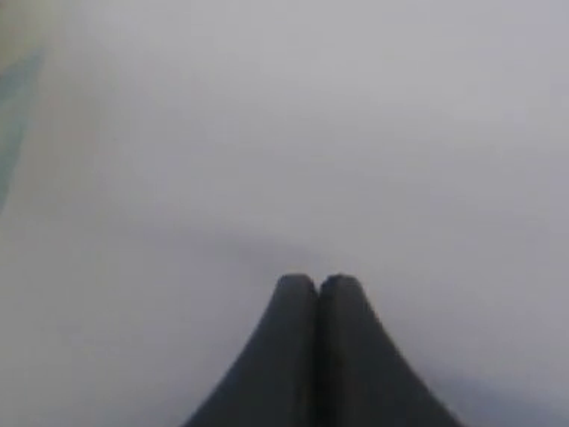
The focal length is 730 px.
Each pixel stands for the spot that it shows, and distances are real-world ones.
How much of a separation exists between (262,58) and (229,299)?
55 millimetres

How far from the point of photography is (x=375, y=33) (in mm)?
161

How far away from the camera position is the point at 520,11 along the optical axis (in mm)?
163

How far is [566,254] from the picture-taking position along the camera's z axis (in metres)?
0.136

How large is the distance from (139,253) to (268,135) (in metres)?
0.035

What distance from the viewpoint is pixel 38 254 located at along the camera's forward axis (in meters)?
0.139

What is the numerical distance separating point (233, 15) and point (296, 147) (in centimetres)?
3.8

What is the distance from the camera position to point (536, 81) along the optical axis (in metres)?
0.154

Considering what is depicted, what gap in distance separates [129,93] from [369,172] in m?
0.054

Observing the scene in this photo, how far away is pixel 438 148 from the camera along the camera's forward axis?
0.147 meters

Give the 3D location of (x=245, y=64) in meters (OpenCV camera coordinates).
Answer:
(-0.009, -0.032, 0.158)

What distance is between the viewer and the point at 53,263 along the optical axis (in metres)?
0.138

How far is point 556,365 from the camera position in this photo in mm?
127

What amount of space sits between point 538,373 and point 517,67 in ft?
0.215

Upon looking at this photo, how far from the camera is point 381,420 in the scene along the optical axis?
0.259ft

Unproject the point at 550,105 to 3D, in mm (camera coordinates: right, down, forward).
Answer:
(56, -23, 151)

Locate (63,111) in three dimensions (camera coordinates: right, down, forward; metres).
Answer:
(-0.046, -0.021, 0.153)

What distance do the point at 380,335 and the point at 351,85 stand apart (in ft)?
0.235
